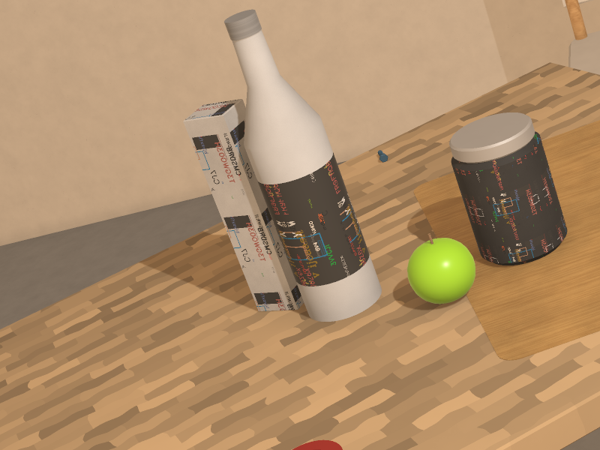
Measure how far the jar seen at (508, 189) and the box seen at (242, 204) are from each other.
a: 0.40m
b: 0.26m
b
Check whether the distance from the camera to the bottle seen at (301, 184) exceeds 0.61m.
a: Yes
b: No
a
Between the bottle seen at (301, 184) and pixel (37, 17), how far is it?
a: 1.68m
b: 5.88m
c: 0.90m
d: 3.14m
d
depth from camera for the jar seen at (508, 189)
a: 1.22m
b: 0.69m
a
Which has the lower depth value, pixel (253, 223) or pixel (421, 116)?
a: pixel (253, 223)
b: pixel (421, 116)
a
Any idea how far pixel (421, 116) is from pixel (253, 223)?
a: 13.25m
b: 6.15m
c: 28.58m
d: 2.85m
d
